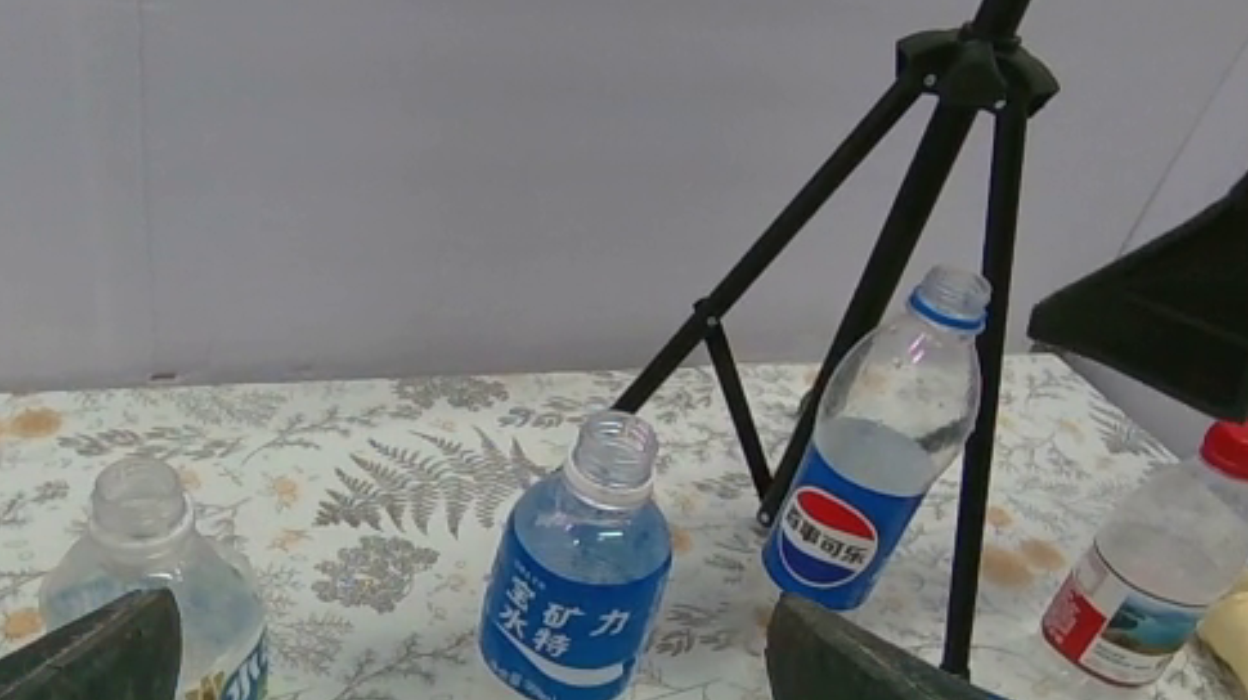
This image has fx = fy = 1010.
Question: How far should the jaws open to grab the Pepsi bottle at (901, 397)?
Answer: 6.0 cm

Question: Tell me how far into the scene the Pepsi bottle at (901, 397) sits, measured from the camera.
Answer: 42.4 cm

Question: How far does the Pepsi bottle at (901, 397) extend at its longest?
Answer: 17.2 cm

